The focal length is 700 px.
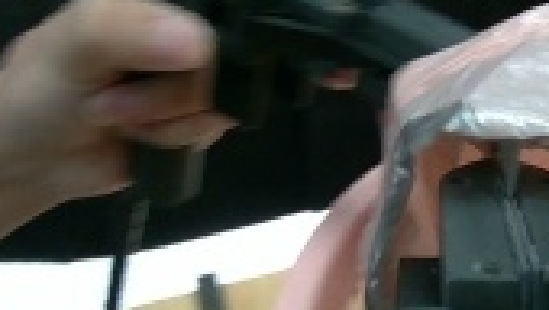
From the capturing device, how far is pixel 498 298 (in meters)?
0.076

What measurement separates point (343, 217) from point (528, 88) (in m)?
0.126

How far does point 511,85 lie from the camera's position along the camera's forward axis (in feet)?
0.324

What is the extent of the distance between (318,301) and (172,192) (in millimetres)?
101

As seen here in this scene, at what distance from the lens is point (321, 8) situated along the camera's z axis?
198mm

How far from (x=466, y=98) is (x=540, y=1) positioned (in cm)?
132.7

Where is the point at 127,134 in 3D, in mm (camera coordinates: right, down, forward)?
(-49, -7, 266)

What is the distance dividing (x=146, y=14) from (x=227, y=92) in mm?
35

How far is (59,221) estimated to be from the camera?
1415 mm

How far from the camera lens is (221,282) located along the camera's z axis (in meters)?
0.612

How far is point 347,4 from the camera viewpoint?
20.2cm

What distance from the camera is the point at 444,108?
0.104 meters

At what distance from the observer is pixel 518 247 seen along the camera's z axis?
0.272ft

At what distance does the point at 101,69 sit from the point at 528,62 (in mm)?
159

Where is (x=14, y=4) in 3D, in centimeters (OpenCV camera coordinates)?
(-37.7, -22.5, 118.0)

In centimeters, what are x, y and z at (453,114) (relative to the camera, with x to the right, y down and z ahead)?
(2.7, -0.6, 10.2)

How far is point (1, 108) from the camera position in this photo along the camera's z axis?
0.271m
